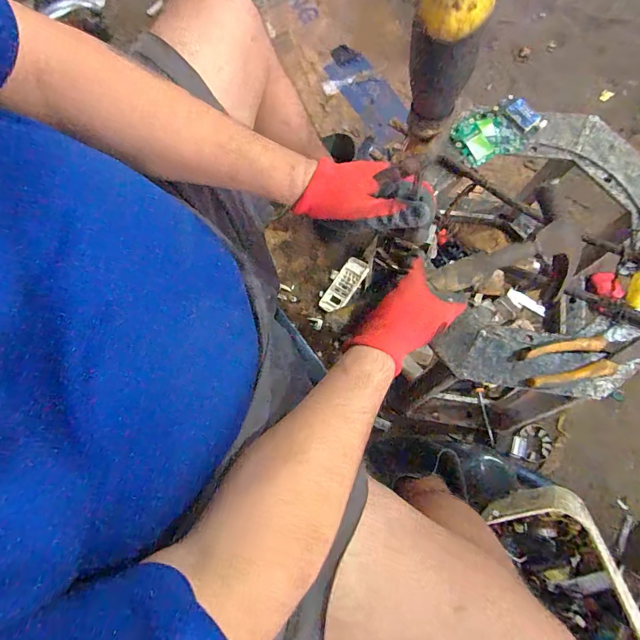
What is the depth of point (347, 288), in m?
0.83
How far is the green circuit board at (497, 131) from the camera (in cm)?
53.8
